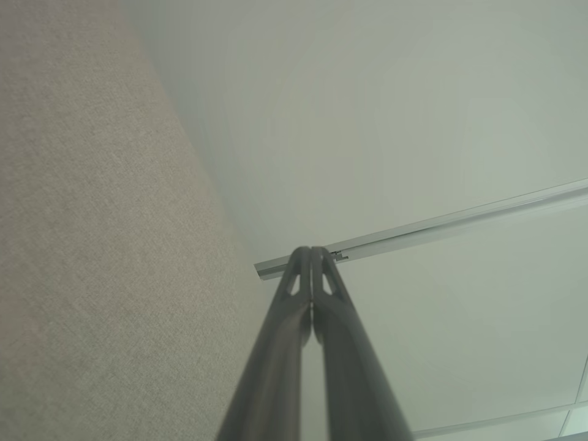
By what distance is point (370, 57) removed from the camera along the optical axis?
0.604 meters

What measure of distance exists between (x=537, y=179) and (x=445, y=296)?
42.0 cm

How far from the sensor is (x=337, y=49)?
0.600 m

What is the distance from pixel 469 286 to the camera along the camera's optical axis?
34.60 inches

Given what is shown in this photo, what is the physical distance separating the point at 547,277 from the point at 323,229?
2.391 feet

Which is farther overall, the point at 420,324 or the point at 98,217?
the point at 420,324

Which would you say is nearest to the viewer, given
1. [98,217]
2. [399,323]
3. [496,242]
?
[98,217]

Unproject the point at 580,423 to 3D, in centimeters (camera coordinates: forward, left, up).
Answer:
(113.0, -127.1, -90.3)

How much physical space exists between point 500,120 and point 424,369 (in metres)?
0.888

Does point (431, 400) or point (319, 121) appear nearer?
point (319, 121)

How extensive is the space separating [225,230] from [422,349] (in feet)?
3.015

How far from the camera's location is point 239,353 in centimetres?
34.7

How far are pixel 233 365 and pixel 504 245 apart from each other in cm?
83.0

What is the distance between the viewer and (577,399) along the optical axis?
1080mm

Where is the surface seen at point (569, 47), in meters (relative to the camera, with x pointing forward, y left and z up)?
(0.568, -0.573, 0.363)

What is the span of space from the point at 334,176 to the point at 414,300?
494 millimetres

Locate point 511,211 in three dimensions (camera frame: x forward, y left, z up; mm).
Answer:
(753, -584, 27)

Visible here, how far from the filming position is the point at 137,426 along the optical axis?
0.196 meters

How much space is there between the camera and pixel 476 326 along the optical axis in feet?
3.138

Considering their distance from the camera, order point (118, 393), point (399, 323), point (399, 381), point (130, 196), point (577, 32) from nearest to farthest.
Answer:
1. point (118, 393)
2. point (130, 196)
3. point (577, 32)
4. point (399, 323)
5. point (399, 381)

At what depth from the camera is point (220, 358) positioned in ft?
1.010

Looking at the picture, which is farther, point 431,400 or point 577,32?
point 431,400

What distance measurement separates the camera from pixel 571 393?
1.060 meters
